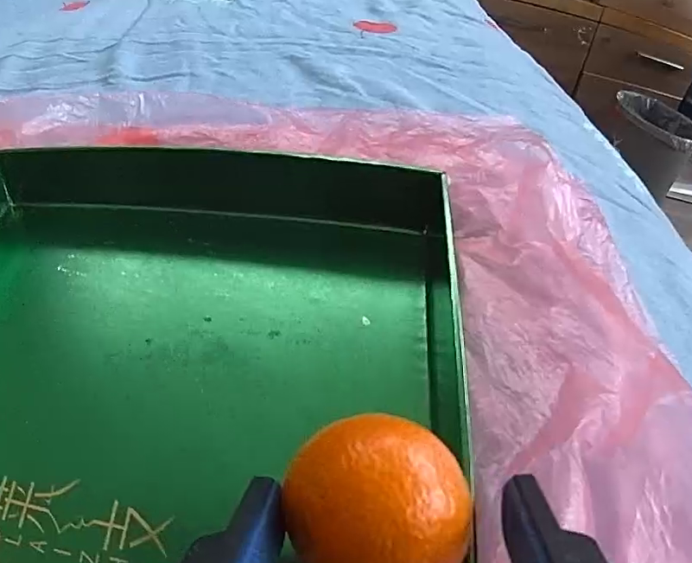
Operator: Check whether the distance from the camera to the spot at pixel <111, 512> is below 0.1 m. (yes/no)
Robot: no
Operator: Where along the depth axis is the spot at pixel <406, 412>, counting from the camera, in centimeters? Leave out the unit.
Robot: 16.8
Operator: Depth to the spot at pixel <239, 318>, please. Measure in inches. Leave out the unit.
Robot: 7.6
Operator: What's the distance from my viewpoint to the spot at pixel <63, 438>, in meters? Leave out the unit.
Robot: 0.151
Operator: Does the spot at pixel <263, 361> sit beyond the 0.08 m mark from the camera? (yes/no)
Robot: yes
